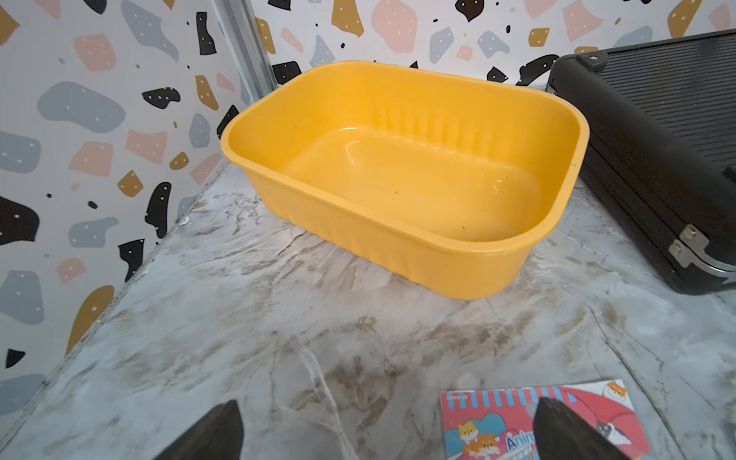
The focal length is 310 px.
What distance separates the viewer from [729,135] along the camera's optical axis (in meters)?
0.17

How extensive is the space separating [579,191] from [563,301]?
4.24 inches

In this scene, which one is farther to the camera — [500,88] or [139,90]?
[139,90]

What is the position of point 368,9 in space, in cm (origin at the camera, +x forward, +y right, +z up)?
(39.9, 0.2, 25.8)

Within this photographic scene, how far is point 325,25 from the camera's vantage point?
0.42m

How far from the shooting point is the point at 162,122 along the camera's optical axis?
34.8 centimetres

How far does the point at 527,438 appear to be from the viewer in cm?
14.2

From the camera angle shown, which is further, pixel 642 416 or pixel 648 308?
pixel 648 308

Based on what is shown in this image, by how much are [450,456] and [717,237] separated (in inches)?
6.76

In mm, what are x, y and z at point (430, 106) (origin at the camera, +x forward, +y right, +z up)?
(282, 58, 104)

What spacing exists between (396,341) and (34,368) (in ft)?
0.87

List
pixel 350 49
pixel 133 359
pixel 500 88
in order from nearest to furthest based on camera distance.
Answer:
pixel 133 359
pixel 500 88
pixel 350 49

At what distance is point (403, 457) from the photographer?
0.482 feet

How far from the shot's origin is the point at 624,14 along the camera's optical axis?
332mm

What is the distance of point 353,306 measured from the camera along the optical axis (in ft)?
0.68

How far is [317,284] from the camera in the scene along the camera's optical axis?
0.735ft

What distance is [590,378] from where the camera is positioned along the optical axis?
15.5cm

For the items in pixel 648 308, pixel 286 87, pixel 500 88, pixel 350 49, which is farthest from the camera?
pixel 350 49

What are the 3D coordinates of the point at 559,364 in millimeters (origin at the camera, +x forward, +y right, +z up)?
(162, 107, -70)

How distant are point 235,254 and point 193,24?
283mm

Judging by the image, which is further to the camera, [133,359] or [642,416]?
[133,359]

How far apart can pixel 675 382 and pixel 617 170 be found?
0.424 ft

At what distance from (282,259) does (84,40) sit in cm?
24.2
